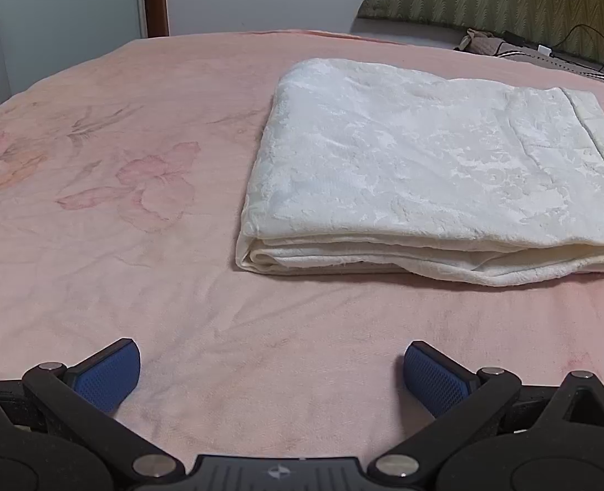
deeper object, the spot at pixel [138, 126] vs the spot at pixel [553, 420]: The spot at pixel [138, 126].
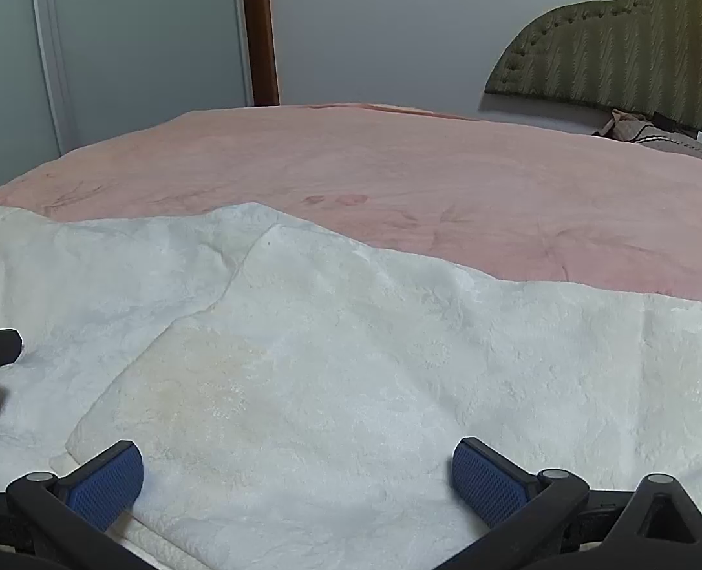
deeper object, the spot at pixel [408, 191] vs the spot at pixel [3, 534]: The spot at pixel [408, 191].
